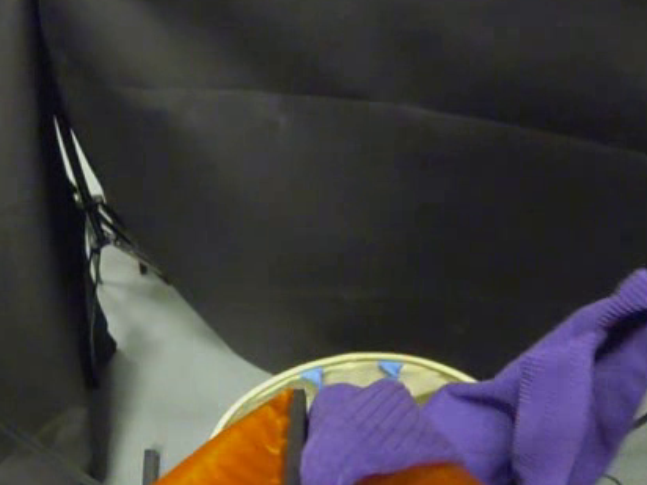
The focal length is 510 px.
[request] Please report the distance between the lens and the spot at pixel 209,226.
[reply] About 73.1 centimetres.
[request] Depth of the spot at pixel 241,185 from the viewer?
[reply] About 66.0 centimetres.
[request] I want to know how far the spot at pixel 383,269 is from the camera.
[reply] About 72.2 centimetres.
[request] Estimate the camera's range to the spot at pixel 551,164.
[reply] About 56.8 centimetres.
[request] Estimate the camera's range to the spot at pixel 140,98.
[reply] About 58.7 centimetres.
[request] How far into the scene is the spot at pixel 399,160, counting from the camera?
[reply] About 59.6 centimetres.
